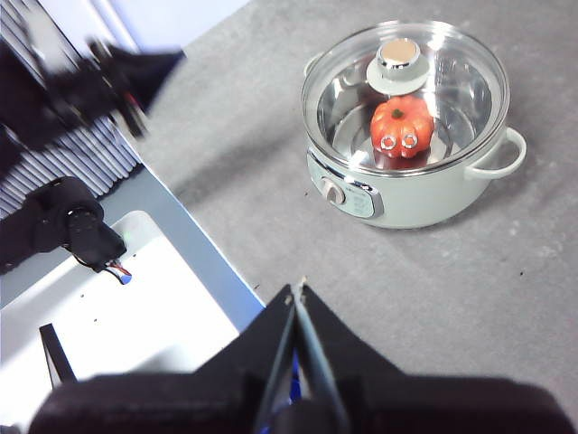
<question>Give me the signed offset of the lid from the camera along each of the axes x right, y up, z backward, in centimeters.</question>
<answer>(21.8, 14.5, -56.3)</answer>
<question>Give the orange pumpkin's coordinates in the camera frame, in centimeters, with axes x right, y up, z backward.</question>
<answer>(13.1, 11.7, -50.6)</answer>
